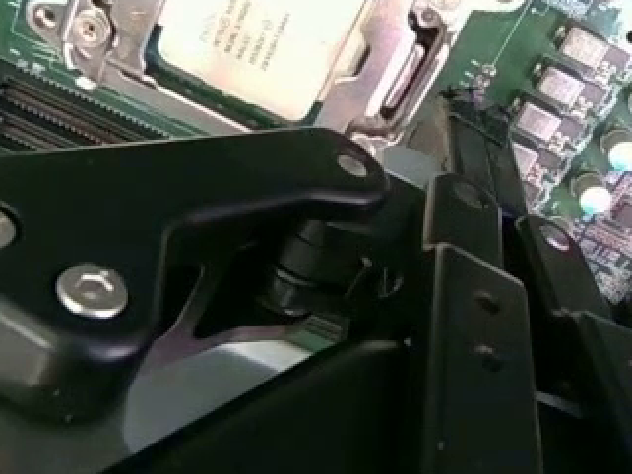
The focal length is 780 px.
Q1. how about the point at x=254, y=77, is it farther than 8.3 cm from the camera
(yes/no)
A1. Yes.

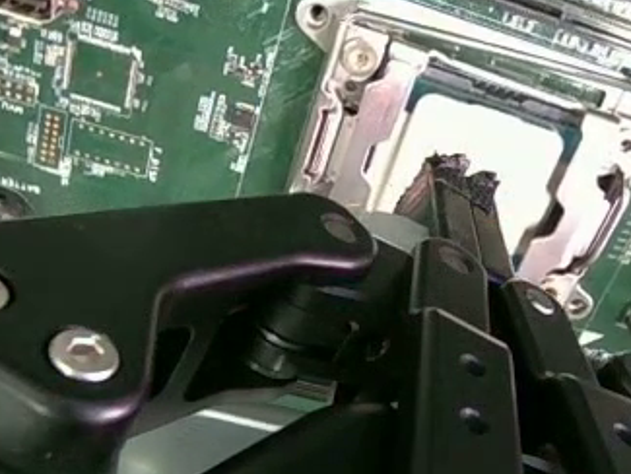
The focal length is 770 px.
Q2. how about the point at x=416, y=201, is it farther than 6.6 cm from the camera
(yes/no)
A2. Yes.

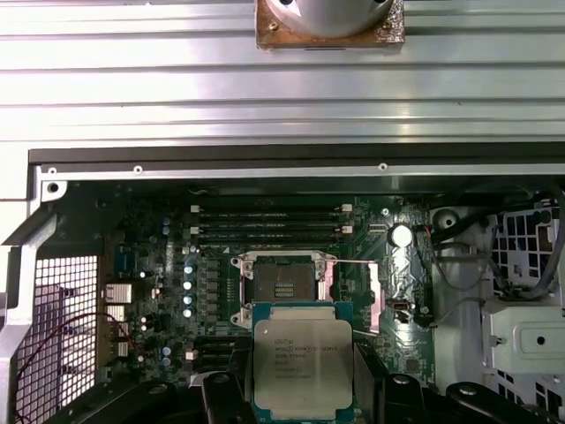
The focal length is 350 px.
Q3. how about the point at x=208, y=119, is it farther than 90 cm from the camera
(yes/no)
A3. No.

